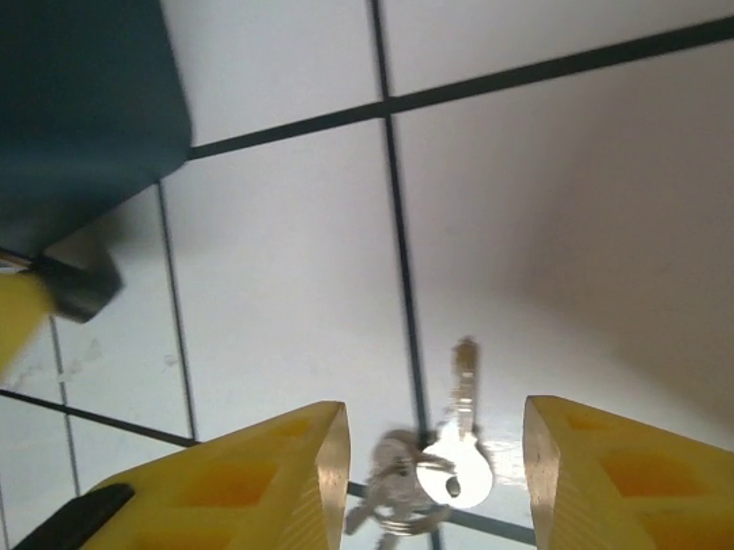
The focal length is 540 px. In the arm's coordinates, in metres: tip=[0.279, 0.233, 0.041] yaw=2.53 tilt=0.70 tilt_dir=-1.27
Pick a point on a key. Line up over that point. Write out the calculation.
Key: at (458, 448)
Spot straight below the gripper: (509, 378)
Offset right in the picture ≈ -0.013 m
Offset up in the picture ≈ -0.019 m
Picture right, in the arm's axes = (cos(yaw), sin(yaw)) = (cos(2.53), sin(2.53)) = (-0.819, 0.574)
Picture up, in the arm's axes = (-sin(yaw), cos(yaw)) = (-0.574, -0.819)
Move = offset right * picture right + offset up * picture up = -0.013 * (-0.819, 0.574) + (-0.019) * (-0.574, -0.819) = (0.022, 0.008) m
New position = tip + move = (0.279, 0.233) + (0.022, 0.008) = (0.301, 0.241) m
Length of the move = sqrt(0.022^2 + 0.008^2) = 0.023 m
Lined up to begin with (within 0.02 m)? 0.023 >= 0.02, so no
